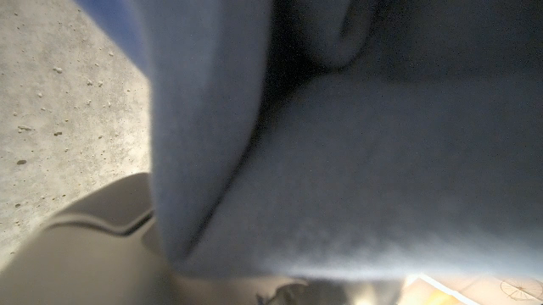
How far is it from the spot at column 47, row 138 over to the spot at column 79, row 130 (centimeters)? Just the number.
3.9
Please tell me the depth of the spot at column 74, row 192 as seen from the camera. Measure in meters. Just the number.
0.348
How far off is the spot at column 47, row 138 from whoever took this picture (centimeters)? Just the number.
28.6
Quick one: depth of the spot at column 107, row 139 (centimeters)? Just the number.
36.7
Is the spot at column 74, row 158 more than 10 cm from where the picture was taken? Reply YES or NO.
YES.
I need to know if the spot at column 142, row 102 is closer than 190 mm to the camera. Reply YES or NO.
NO.
